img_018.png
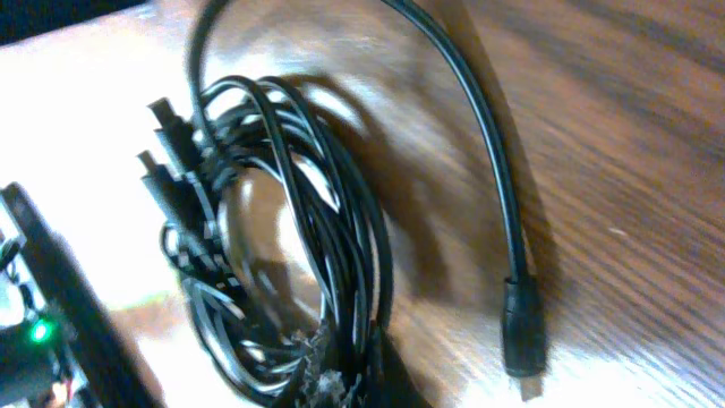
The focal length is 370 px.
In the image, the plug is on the right.
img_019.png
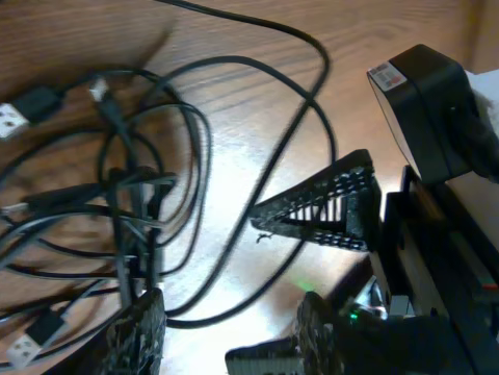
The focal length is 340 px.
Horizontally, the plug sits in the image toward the left.
